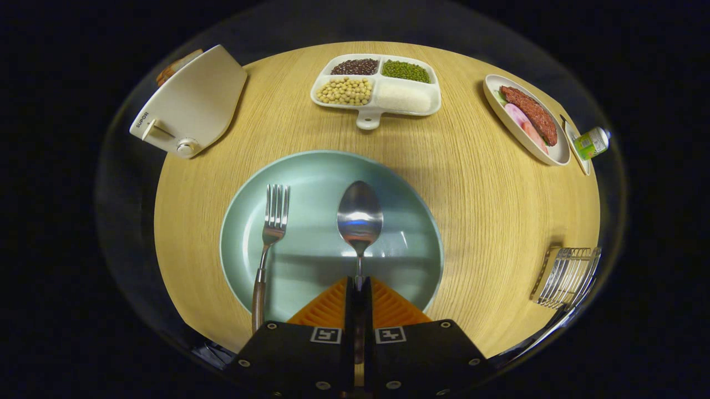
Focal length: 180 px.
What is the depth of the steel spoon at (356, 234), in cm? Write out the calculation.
True size ~ 3.3 cm
Edges: (343, 238), (381, 228)
Size in the image = sqrt((381 - 343)**2 + (238 - 228)**2) = 39 px
Distance = focal length * true size / size in the image = 180 * 3.3 / 39 = 15.2 cm
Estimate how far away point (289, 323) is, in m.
0.07
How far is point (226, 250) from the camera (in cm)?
14.3
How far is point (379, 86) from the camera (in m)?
0.17
